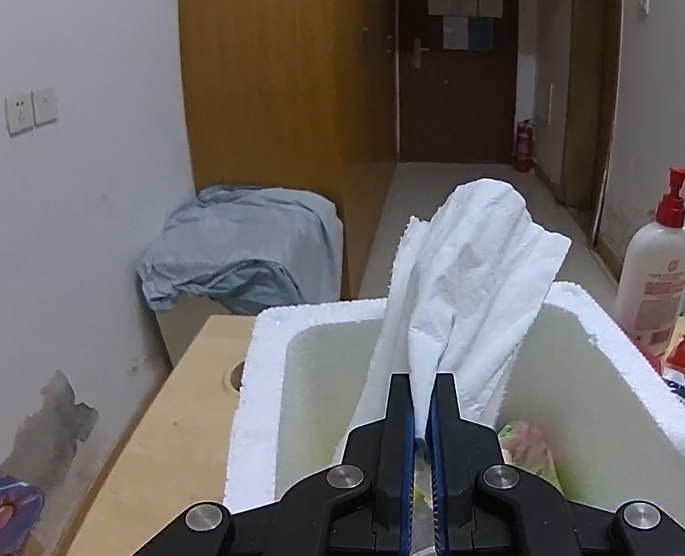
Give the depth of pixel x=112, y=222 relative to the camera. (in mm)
1227 mm.

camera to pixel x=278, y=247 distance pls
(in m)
1.316 m.

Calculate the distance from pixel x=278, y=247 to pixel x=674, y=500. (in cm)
124.8 cm.

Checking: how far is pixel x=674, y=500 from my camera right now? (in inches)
4.6 in.

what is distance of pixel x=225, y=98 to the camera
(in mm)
1531 mm.

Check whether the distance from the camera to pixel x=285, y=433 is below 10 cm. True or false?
False.

